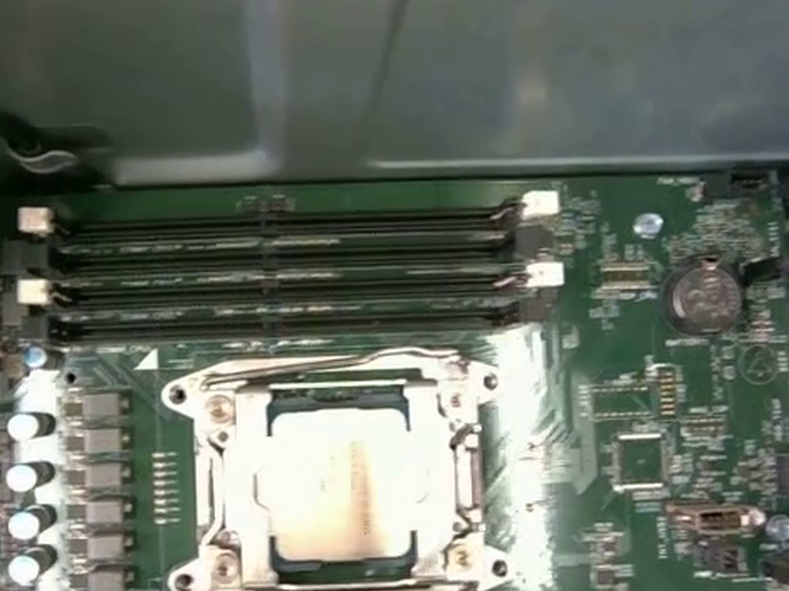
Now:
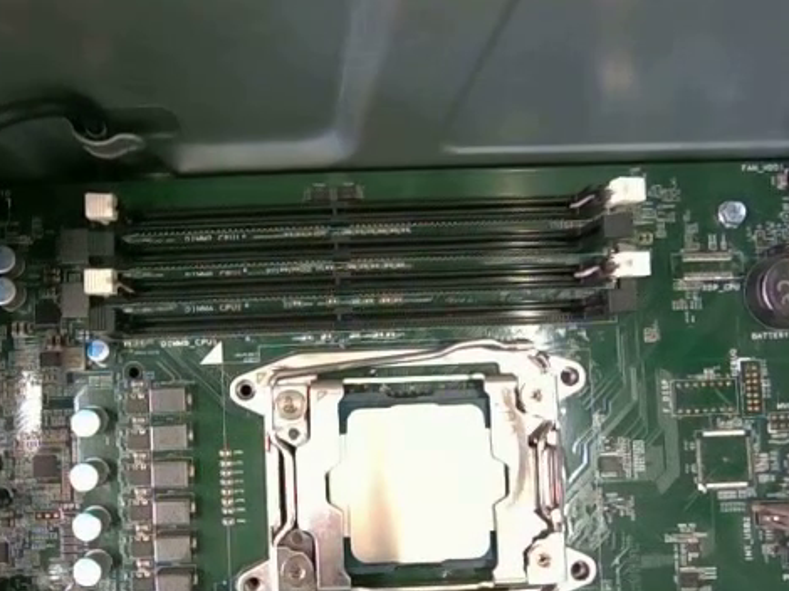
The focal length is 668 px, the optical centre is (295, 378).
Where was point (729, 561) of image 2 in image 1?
[644, 559]
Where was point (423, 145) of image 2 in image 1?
[347, 160]
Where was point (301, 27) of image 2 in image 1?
[203, 55]
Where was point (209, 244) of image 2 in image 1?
[143, 255]
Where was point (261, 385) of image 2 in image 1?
[192, 390]
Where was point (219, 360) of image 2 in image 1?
[153, 365]
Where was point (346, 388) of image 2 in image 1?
[274, 393]
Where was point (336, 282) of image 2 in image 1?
[264, 292]
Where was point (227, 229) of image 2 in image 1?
[162, 240]
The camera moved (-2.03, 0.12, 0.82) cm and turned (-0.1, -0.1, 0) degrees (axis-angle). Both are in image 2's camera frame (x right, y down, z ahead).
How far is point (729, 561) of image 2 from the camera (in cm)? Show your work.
In image 1: (644, 559)
Lens distortion: small
With the camera's turn undone = (644, 559) rotated by (0.1, 0.1, 0) degrees = (645, 558)
Parallax in x = 645 - 729 = -84 px
Pixels from centre = 645 - 295 = 350 px
Depth = (focal length * move right - pixels from centre * move ahead) / parallax = (668 * (-2.03) - 350 * 0.82) / (-84) = (-1356.04 - 287) / (-84) = -1643.04 / (-84) = 19.6 cm
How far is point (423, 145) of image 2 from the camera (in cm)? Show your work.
In image 1: (347, 160)
Lens distortion: small
With the camera's turn undone = (347, 160) rotated by (0.1, 0.1, 0) degrees = (348, 159)
Parallax in x = 348 - 423 = -75 px
Pixels from centre = 348 - 295 = 53 px
Depth = (focal length * move right - pixels from centre * move ahead) / parallax = (668 * (-2.03) - 53 * 0.82) / (-75) = (-1356.04 - 43.46) / (-75) = -1399.5 / (-75) = 18.7 cm
